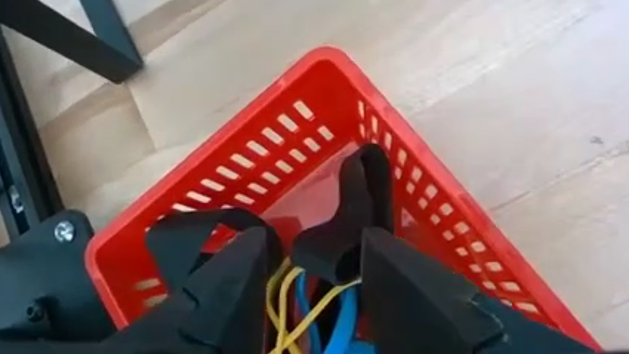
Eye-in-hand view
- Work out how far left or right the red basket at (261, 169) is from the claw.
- Probably 1.3 centimetres to the left.
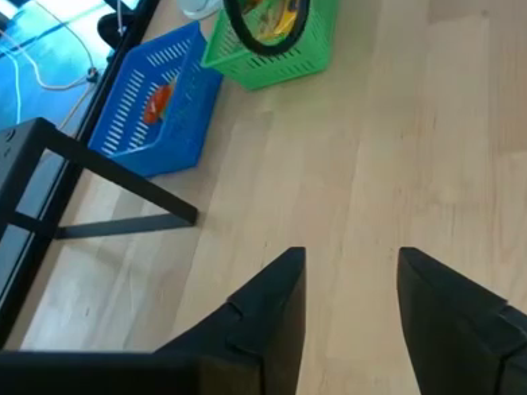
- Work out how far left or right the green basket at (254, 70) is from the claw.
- Probably 6.3 centimetres to the left.
